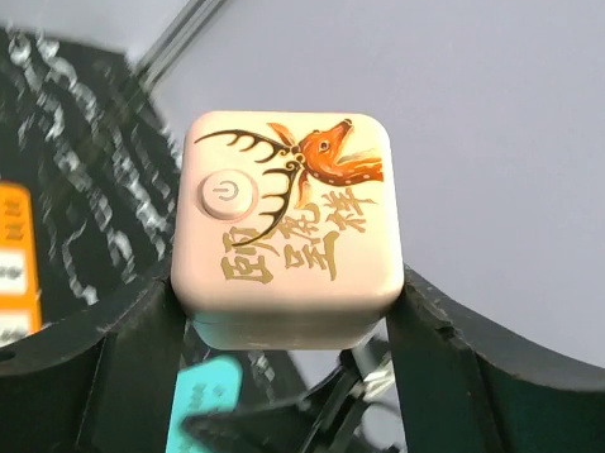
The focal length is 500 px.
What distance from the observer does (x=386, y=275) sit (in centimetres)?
11.7

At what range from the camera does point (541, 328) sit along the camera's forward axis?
500 millimetres

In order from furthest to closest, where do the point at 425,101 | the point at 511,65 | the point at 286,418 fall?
the point at 425,101, the point at 511,65, the point at 286,418

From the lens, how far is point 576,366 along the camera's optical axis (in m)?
0.08

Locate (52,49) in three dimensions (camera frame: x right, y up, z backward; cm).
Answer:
(-29.1, 20.6, -56.1)

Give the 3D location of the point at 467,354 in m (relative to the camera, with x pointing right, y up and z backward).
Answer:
(0.028, -0.022, -0.085)

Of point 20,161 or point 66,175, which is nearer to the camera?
point 20,161

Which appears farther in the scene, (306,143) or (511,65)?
(511,65)

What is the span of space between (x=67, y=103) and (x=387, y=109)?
0.35 meters

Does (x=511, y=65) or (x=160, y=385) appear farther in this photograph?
(x=511, y=65)

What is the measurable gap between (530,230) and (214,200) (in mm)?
448

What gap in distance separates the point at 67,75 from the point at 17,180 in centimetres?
17.8

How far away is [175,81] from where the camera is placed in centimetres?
69.4

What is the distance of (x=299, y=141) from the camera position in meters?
0.13

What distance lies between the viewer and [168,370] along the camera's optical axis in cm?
12.3

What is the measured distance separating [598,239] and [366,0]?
0.34 meters

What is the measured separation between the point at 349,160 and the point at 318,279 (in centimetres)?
3.3

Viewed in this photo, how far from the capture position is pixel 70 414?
2.71 inches

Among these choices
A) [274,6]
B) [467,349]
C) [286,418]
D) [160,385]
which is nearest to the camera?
[467,349]

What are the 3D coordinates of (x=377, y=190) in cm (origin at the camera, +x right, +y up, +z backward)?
(1.9, 0.9, -12.4)

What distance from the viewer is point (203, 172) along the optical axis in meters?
0.12

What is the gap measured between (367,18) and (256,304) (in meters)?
0.50

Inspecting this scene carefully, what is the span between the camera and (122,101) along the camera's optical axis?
60.2 centimetres
